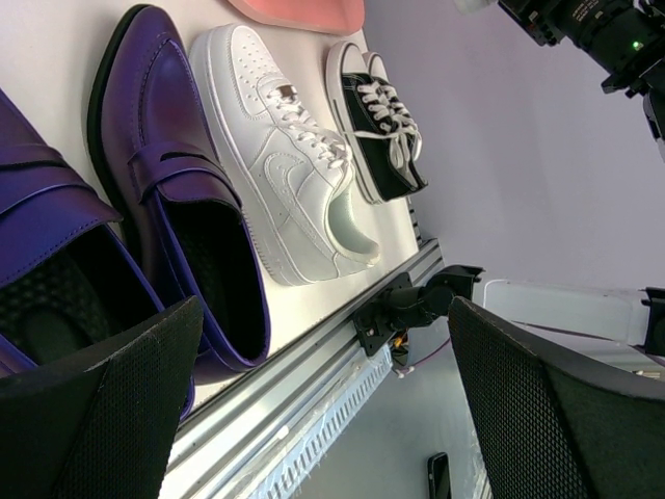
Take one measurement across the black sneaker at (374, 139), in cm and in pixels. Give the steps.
Real size: about 24.5 cm
Edges: (341, 43), (395, 197)
Size in pixels = sqrt((395 - 341)^2 + (197 - 43)^2) = 163 px
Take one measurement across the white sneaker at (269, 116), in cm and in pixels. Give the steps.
Real size: about 27.0 cm
Edges: (232, 25), (335, 278)
Size in pixels = sqrt((335 - 232)^2 + (278 - 25)^2) = 273 px
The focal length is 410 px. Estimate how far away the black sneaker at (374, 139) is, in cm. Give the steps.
Distance from the camera = focal length * real size / size in pixels = 410 * 24.5 / 163 = 61.6 cm
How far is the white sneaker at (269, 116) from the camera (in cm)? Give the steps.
Distance from the camera = focal length * real size / size in pixels = 410 * 27.0 / 273 = 40.5 cm
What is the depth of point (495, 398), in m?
0.104
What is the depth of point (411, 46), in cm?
82.6
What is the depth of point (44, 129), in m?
0.282
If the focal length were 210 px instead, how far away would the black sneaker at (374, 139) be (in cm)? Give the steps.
Distance from the camera = focal length * real size / size in pixels = 210 * 24.5 / 163 = 31.6 cm
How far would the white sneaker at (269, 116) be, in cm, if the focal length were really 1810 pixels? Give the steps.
Distance from the camera = focal length * real size / size in pixels = 1810 * 27.0 / 273 = 179.0 cm
